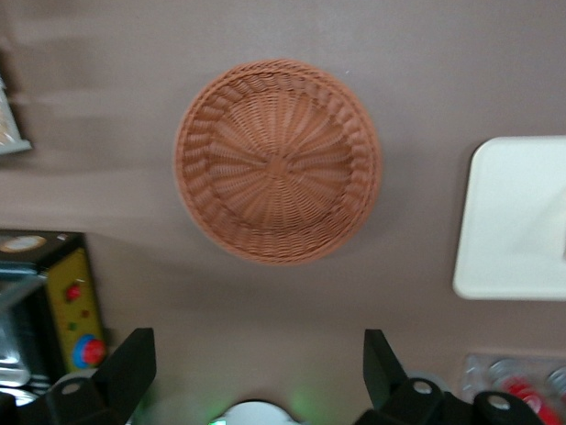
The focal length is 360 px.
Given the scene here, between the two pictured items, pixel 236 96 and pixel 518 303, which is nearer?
pixel 236 96

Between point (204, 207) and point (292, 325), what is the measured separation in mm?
276

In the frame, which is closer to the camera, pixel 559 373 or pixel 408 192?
pixel 408 192

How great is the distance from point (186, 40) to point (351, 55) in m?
0.234

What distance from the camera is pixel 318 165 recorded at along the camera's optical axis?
0.536m

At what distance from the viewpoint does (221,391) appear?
72.3 cm

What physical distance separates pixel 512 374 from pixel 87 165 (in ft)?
2.686

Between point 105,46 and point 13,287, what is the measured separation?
366 millimetres

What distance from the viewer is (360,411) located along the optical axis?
27.88 inches

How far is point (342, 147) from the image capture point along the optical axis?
1.708ft

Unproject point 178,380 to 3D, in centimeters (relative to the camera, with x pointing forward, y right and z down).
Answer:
(72.4, -21.5, 34.5)

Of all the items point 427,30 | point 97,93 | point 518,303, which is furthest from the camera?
point 518,303

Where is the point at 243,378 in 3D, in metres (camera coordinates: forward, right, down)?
(0.706, -0.079, 0.334)

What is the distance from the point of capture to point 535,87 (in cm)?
48.5

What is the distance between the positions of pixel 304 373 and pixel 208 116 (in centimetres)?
50.7

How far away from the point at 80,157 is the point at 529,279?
0.764m

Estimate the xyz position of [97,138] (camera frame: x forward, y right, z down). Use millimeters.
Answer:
(568, -294, -118)

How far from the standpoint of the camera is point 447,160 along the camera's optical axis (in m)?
0.528

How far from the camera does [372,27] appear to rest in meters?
0.481

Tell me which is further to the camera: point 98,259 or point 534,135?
point 98,259

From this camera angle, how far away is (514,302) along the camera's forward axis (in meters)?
0.595

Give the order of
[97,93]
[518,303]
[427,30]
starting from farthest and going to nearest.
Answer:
[518,303]
[97,93]
[427,30]

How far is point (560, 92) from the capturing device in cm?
48.4
